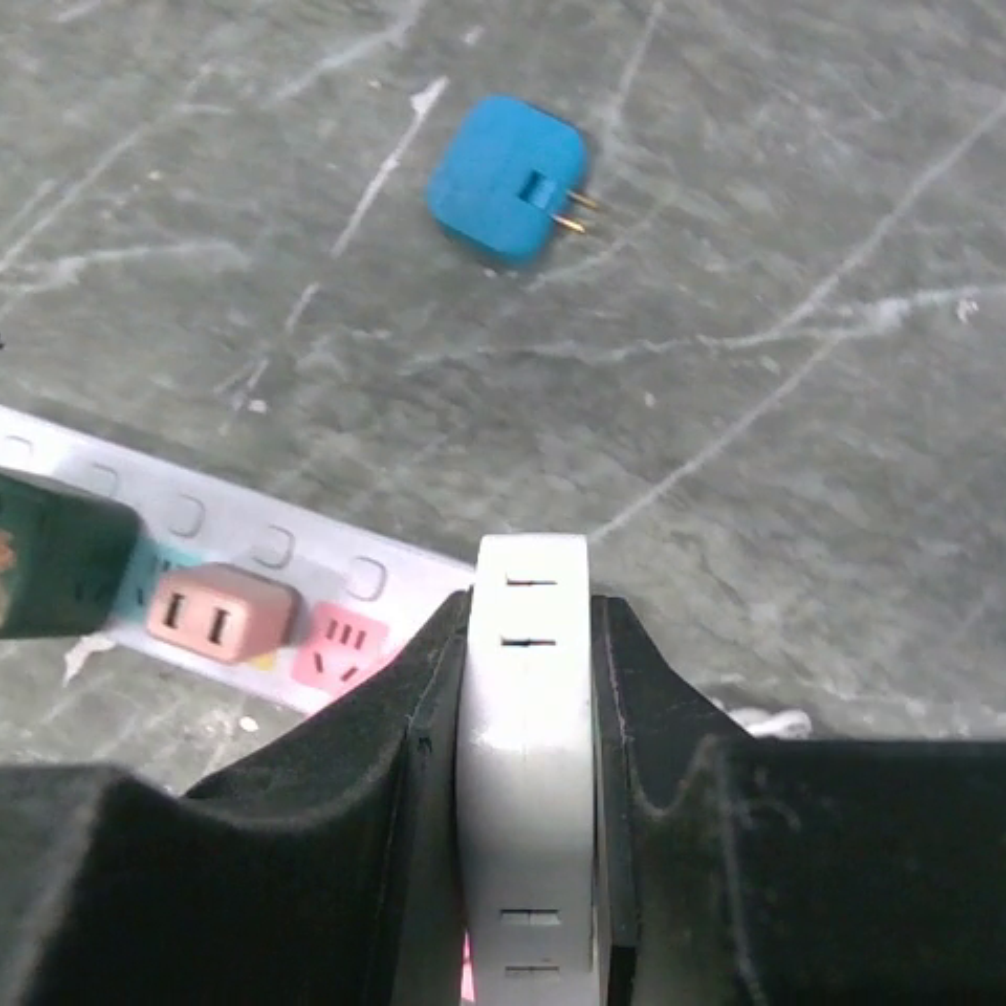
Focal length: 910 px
Any idea how wide the blue two-pin plug is, in cm? Format: JSON

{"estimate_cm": 6.0}

So how far away from us is the power strip seen at 374,585 in this picture, in cm? Format: JSON

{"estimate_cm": 36.9}

Depth estimate for the blue two-pin plug, please. Measure in cm. Format: JSON

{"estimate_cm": 40.1}

